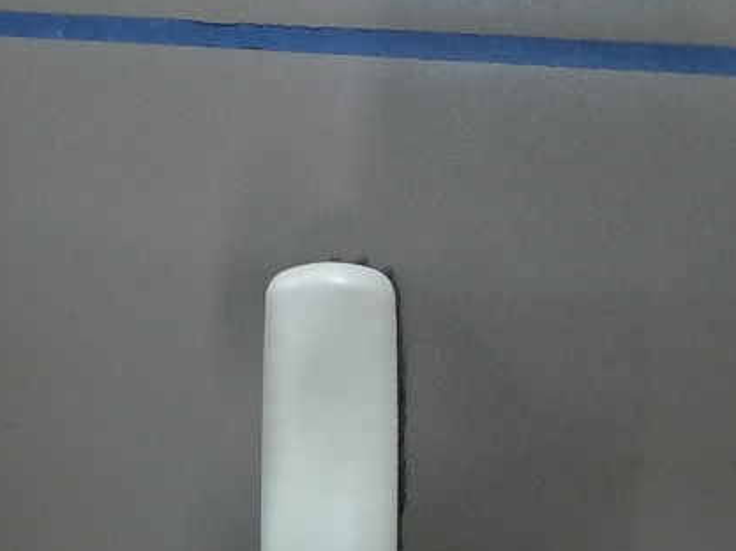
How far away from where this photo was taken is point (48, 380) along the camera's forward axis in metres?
0.300

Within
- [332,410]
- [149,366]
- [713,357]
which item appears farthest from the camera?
[149,366]

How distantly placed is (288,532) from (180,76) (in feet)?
0.557

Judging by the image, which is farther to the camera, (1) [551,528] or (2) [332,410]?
(1) [551,528]

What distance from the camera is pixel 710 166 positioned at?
280mm

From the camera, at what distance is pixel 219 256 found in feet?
0.971

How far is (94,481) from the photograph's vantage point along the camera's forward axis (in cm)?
29.5

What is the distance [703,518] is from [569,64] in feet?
0.523

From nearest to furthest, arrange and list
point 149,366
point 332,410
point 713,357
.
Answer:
point 332,410 < point 713,357 < point 149,366

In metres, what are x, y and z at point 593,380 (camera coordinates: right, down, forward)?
(0.076, 0.036, 0.278)

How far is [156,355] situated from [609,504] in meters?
0.167

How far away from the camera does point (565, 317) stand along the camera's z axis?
281 mm

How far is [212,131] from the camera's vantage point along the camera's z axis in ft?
0.984

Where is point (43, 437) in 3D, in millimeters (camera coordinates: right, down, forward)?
(-121, 60, 299)

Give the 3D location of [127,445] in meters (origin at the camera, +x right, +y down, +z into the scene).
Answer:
(-0.088, 0.063, 0.295)

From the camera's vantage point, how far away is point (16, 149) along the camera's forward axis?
0.308 metres

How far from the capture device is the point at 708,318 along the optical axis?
10.87 inches

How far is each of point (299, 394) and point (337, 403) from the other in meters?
0.012

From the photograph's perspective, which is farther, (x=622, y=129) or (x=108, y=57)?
(x=108, y=57)

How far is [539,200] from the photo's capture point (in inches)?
11.23

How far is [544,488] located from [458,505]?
30 millimetres

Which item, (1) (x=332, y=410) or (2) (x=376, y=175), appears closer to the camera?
(1) (x=332, y=410)

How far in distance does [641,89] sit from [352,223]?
4.28 inches
